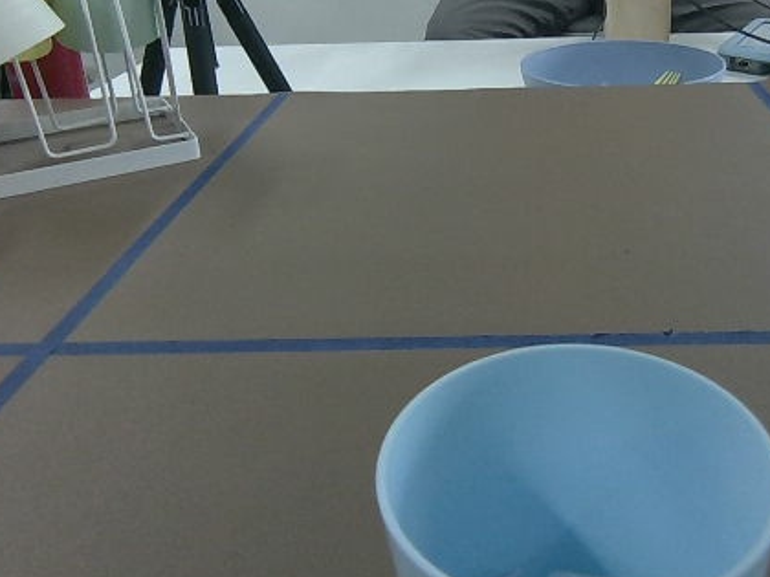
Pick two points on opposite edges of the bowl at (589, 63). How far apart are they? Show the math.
Actual span ≈ 19.9 cm
Opposite edges: (521, 64), (723, 61)
Span in pixels = √((723 - 521)² + (64 - 61)²) = 202 px
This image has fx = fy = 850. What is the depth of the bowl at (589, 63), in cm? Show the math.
Distance from the camera = focal length · actual span / span in pixels = 850 · 19.9 / 202 = 83.7 cm
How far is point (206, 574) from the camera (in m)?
0.25
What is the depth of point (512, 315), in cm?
38.2
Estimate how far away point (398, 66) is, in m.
1.25
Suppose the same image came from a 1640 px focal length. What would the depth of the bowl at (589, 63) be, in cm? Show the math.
Distance from the camera = focal length · actual span / span in pixels = 1640 · 19.9 / 202 = 161.6 cm
